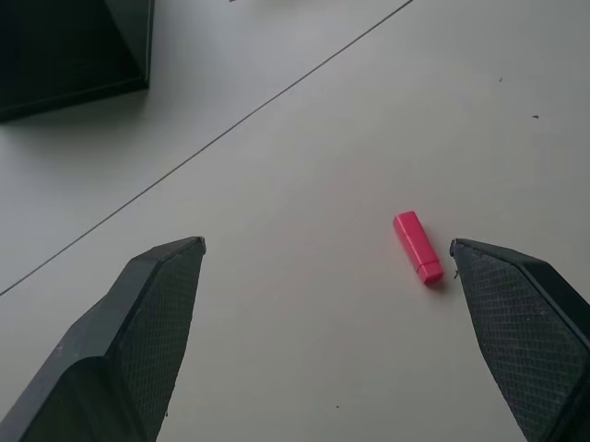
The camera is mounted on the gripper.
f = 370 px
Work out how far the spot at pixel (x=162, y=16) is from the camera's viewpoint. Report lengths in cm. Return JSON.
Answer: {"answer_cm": 32}
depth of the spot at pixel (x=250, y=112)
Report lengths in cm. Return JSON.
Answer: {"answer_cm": 24}
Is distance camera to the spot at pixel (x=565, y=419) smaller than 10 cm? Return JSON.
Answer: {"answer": true}
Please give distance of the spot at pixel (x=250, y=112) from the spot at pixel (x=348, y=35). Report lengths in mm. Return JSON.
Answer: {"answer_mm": 101}
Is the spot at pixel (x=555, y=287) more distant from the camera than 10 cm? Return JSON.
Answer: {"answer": false}
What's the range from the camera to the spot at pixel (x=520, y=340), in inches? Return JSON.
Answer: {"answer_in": 3}
